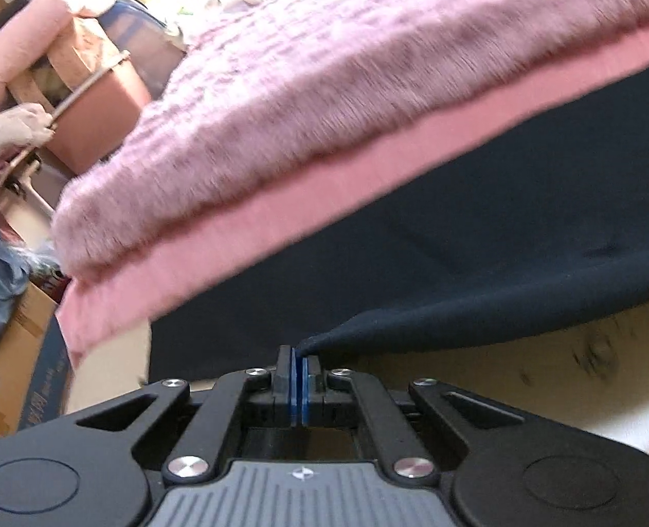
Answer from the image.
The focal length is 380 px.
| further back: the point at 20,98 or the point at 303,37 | The point at 20,98. |
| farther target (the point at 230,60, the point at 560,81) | The point at 230,60. |
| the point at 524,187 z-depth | 0.294 meters. |
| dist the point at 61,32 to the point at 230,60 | 1.022 meters. |
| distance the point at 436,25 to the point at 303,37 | 0.421 meters. |
